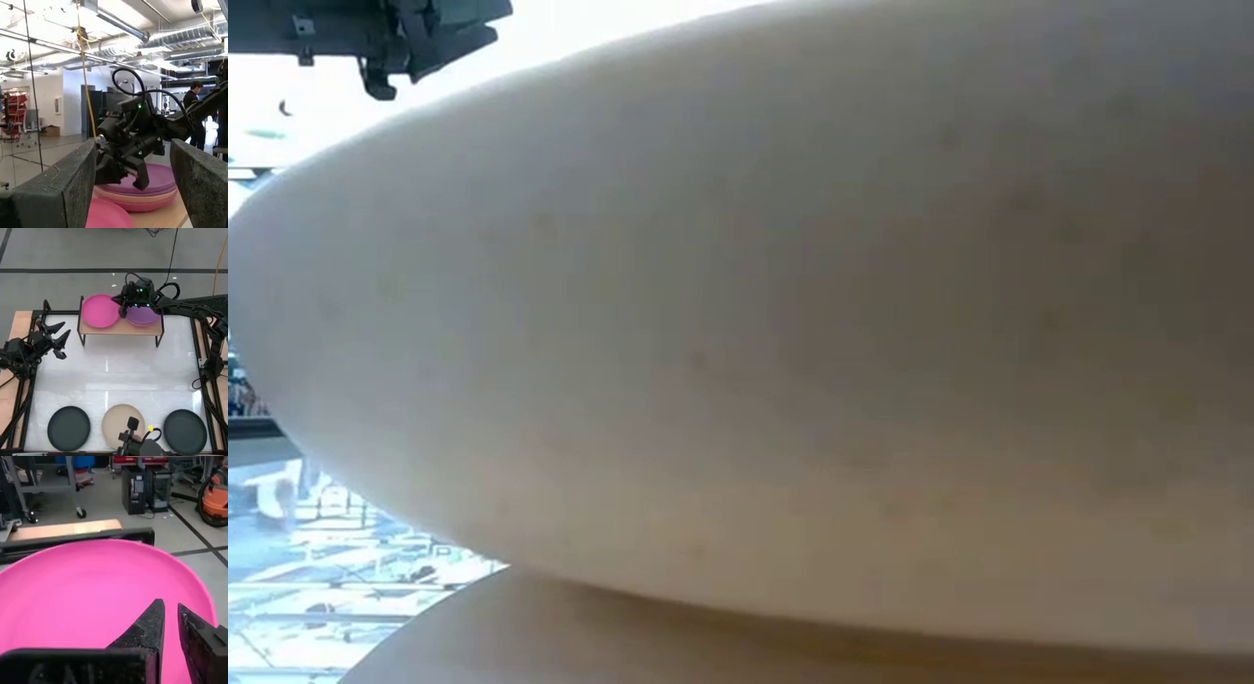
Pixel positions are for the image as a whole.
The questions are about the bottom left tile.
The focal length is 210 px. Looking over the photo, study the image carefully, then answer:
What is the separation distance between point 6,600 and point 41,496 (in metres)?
3.25

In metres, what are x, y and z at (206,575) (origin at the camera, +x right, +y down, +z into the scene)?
(0.812, 0.053, 1.698)

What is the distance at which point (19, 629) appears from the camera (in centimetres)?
18.8

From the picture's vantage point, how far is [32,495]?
288.5cm

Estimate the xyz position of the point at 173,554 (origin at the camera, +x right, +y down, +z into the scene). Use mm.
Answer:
(591, -153, 1963)

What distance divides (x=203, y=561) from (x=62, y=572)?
1869mm

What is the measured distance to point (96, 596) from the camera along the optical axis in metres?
0.21

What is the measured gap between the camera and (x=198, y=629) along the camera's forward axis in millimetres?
68

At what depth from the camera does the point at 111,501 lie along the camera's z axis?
294.7 centimetres

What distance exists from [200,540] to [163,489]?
0.98 metres

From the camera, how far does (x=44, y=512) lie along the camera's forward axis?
271.2 cm

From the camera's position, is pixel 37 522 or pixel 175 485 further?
pixel 175 485

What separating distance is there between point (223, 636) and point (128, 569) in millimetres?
158

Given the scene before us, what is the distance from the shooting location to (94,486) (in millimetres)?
3402

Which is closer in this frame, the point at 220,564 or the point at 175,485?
the point at 220,564

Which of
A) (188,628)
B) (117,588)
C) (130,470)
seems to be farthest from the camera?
(130,470)

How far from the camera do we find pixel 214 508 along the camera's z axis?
2.33 m

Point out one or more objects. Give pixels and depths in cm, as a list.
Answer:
- orange shop vacuum (225, 499): 225.5 cm
